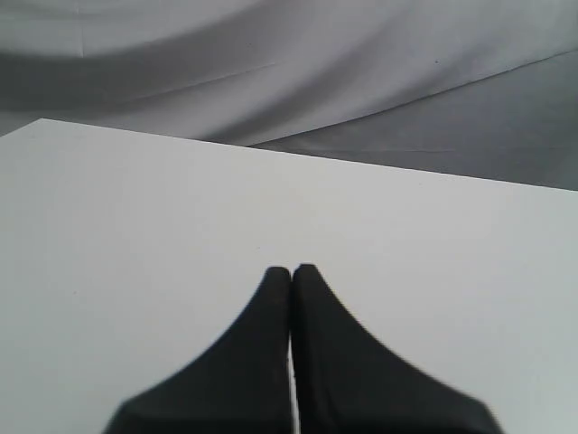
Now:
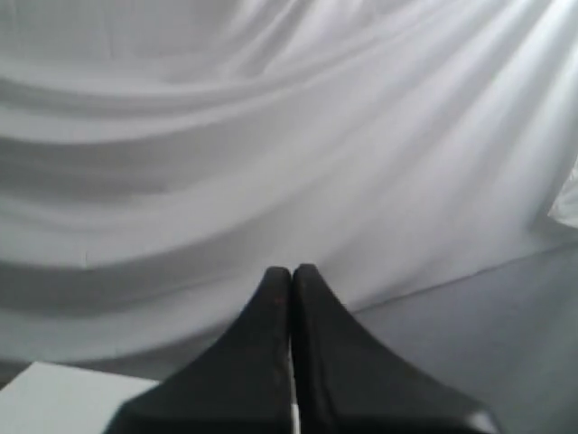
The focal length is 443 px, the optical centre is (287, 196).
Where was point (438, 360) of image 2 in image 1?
[456, 166]
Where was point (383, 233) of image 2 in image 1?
[414, 19]
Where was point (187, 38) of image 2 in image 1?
out of view
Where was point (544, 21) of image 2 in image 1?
out of view
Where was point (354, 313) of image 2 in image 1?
[373, 115]
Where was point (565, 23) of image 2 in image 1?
out of view
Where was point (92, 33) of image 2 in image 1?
out of view
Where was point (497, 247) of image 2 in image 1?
[541, 35]
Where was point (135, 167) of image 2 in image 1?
out of view
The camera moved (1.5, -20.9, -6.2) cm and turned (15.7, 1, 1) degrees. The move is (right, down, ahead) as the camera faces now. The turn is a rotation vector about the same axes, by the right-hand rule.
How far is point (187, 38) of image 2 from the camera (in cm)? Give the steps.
Match in image 1: out of view, so can't triangulate
Depth ≈ 104.2 cm
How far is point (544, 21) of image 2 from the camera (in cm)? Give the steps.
Match in image 1: out of view, so can't triangulate
Depth ≈ 99.7 cm
